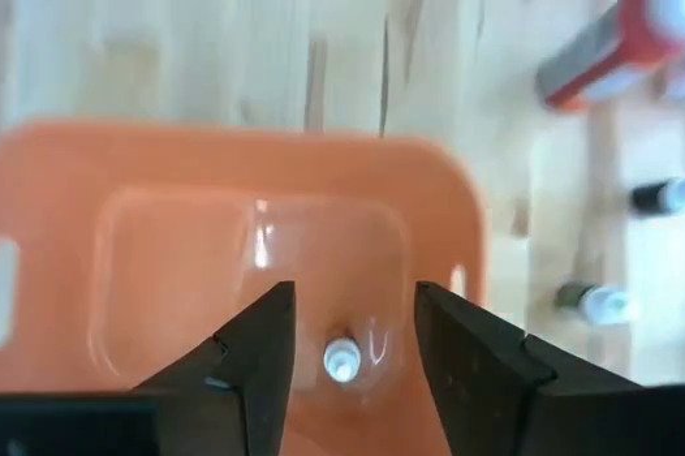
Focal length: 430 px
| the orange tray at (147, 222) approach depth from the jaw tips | 0.131 m |
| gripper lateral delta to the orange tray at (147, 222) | 0.111 m to the left |
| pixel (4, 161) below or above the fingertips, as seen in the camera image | above |
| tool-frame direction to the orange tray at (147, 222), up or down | down |
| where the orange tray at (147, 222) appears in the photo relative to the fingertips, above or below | above |
